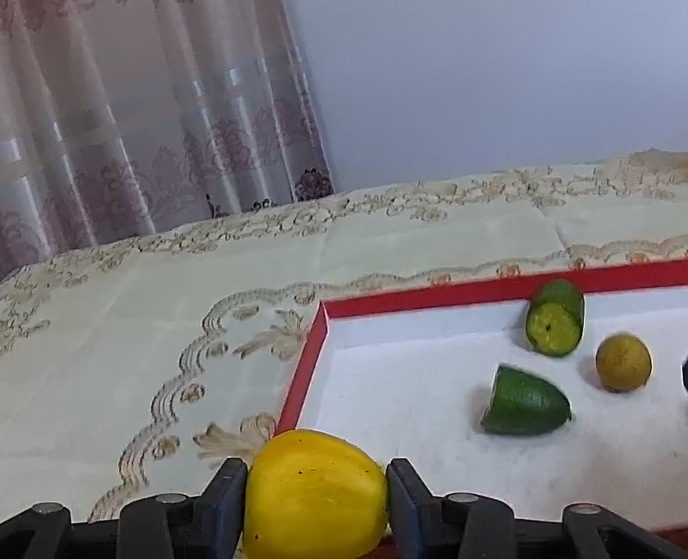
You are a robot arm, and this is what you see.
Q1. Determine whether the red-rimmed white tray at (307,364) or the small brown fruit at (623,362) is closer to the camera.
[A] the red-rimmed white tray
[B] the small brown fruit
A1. [B]

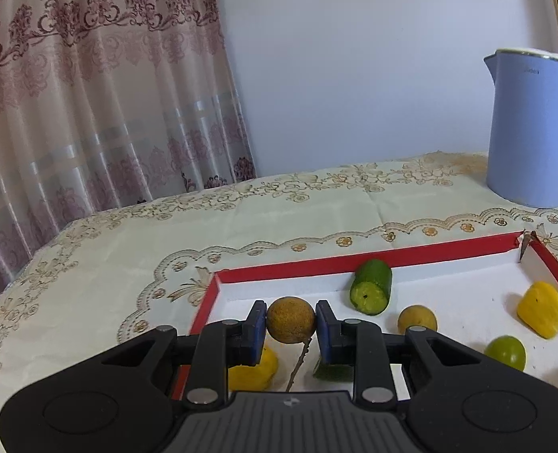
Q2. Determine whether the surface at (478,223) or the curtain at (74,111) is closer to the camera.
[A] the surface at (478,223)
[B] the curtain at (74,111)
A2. [A]

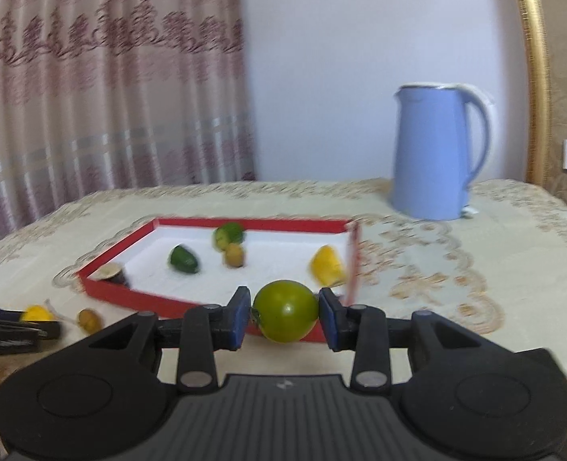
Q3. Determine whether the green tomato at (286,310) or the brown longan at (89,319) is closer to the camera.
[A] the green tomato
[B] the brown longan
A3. [A]

